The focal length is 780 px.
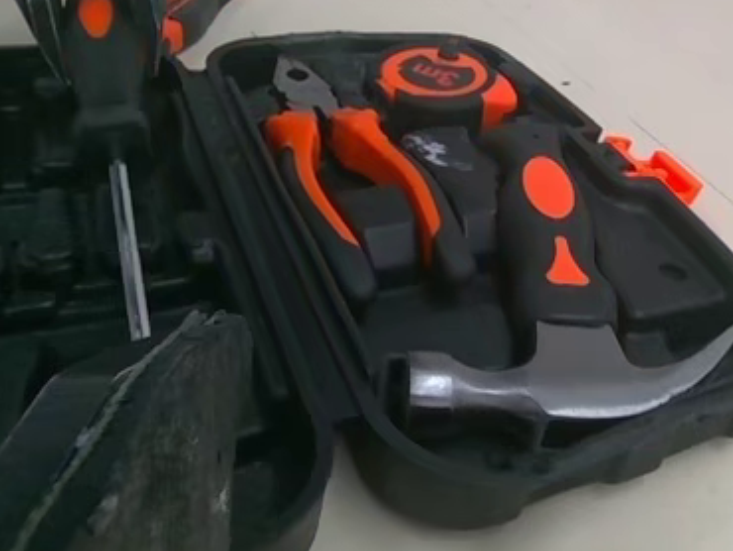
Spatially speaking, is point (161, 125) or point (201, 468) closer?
point (201, 468)

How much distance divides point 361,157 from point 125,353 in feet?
0.68

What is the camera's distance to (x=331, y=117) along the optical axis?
0.959 feet

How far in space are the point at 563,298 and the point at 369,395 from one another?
0.225ft

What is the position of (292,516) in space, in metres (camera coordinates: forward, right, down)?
(0.165, -0.015, 0.049)

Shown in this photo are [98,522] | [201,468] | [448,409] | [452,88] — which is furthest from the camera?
[452,88]

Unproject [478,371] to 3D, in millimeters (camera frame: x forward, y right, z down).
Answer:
(198, 29, 24)

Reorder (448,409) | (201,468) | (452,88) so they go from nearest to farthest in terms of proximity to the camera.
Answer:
(201,468) < (448,409) < (452,88)

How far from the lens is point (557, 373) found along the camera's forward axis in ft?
0.65

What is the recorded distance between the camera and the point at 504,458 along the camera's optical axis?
19.2 centimetres

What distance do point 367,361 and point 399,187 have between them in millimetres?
89

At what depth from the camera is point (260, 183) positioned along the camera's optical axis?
25.6 cm

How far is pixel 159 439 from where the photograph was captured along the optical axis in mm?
74

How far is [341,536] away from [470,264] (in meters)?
0.09

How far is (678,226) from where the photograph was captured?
0.858 feet

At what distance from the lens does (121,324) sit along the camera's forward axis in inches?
8.57

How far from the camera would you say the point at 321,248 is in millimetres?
237

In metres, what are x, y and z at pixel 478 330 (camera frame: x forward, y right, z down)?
(0.224, 0.032, 0.015)

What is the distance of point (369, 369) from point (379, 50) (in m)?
0.20

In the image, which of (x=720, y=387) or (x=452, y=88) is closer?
(x=720, y=387)

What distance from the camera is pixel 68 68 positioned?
25.0 cm

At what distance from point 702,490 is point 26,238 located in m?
0.20

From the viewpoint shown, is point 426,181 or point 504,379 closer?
point 504,379
